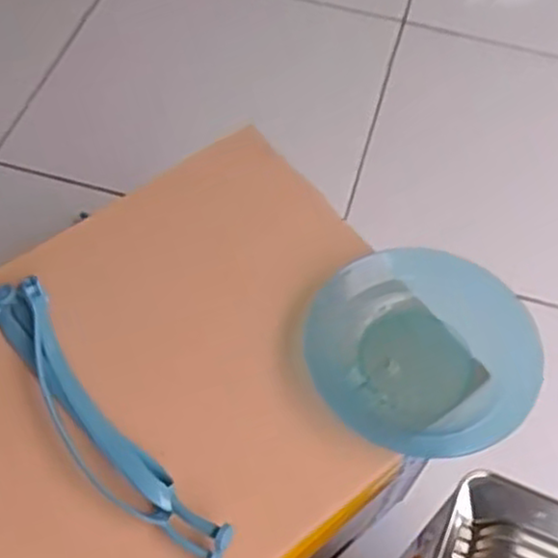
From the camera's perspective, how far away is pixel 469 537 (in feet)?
1.217

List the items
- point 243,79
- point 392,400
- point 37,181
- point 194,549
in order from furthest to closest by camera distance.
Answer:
point 243,79
point 37,181
point 392,400
point 194,549

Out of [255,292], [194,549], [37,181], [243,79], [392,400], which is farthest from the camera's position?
[243,79]

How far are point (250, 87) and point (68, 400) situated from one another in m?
0.676

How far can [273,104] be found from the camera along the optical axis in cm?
98.4

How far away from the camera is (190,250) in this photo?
1.541 feet

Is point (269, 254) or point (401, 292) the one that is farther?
point (269, 254)

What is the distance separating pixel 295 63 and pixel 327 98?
2.48 inches

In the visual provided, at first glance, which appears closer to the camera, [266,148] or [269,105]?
[266,148]

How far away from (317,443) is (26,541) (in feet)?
0.508

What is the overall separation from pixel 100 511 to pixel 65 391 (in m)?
0.069

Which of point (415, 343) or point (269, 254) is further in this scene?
point (269, 254)

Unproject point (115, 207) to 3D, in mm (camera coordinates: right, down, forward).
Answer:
(-108, -47, 478)

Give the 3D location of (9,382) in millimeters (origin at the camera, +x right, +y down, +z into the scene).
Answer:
(-150, 57, 398)

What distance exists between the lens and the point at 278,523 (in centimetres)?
36.6

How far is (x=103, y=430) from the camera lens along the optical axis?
1.231 feet

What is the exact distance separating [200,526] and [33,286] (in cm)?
16.7

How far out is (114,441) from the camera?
371 mm

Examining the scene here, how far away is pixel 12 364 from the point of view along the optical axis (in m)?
0.404

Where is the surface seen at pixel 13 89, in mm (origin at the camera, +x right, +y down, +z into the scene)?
(-386, -276, 1064)

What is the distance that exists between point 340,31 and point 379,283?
0.631 meters

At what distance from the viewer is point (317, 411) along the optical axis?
40.1 centimetres

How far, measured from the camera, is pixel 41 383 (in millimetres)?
389
